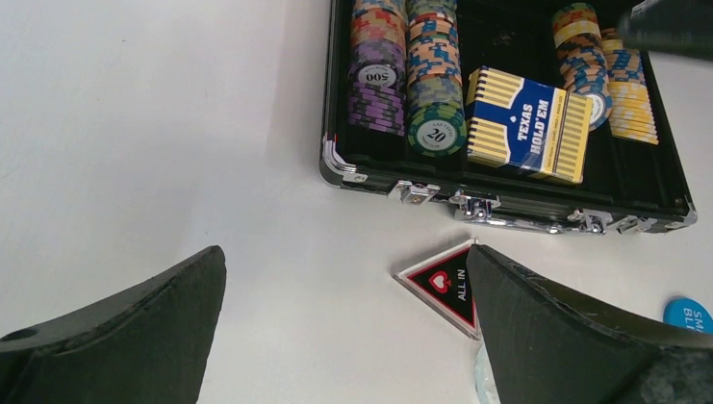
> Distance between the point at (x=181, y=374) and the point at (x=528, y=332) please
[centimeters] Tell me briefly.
Roughly 9cm.
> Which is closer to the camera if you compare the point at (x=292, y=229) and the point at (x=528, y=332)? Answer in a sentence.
The point at (x=528, y=332) is the nearer one.
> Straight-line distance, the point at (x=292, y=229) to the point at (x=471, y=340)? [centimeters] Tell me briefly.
14cm
